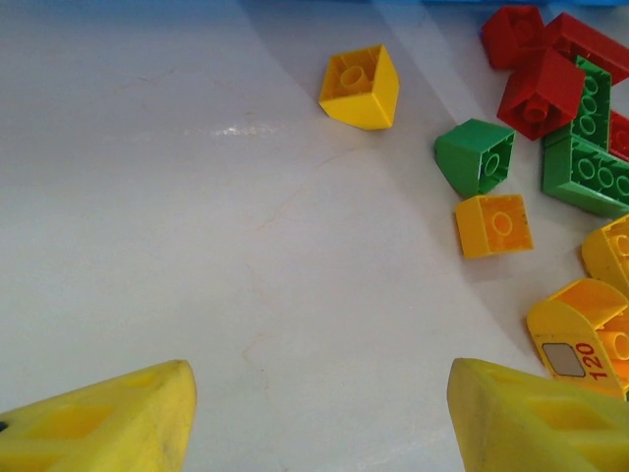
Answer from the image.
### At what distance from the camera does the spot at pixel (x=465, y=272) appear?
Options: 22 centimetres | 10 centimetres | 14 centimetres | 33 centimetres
22 centimetres

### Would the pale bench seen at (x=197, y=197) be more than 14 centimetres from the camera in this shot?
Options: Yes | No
Yes

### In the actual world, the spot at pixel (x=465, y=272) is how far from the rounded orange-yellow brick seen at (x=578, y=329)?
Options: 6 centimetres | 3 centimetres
6 centimetres

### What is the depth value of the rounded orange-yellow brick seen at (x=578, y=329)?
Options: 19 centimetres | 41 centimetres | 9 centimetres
19 centimetres

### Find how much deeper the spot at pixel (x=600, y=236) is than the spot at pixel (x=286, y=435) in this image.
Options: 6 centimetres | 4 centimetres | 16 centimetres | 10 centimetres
6 centimetres

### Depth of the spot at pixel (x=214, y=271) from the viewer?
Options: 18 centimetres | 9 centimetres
18 centimetres

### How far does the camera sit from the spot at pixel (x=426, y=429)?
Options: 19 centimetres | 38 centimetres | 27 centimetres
19 centimetres

